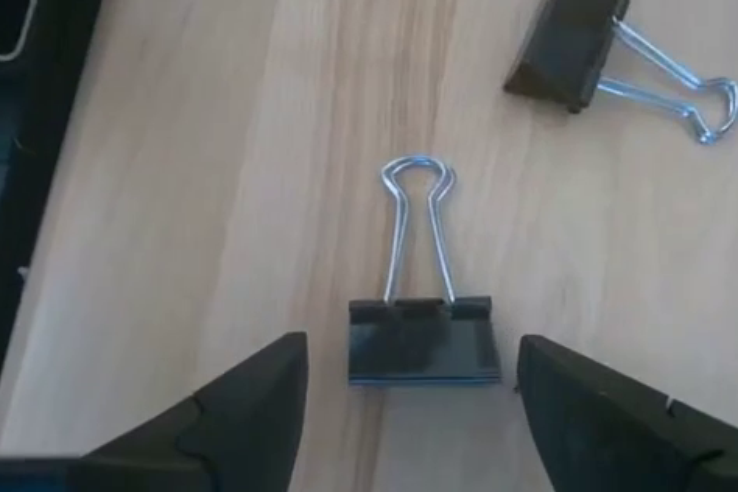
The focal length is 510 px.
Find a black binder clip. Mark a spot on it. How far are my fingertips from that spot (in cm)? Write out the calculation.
Where the fingertips would meet: pixel (421, 364), depth ≈ 10.9 cm
Black binder clip: pixel (424, 341), depth ≈ 11.3 cm
Ahead = object depth - fingertip depth = 11.3 - 10.9 = 0.4 cm
Right of the fingertips ≈ 0.1 cm
Down from the fingertips ≈ -0.4 cm
Total distance = √(ahead² + right² + down²) = √(0.4² + 0.1² + (-0.4)²) = 0.6 cm
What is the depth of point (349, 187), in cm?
12.8
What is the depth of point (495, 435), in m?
0.118
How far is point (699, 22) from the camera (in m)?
0.129
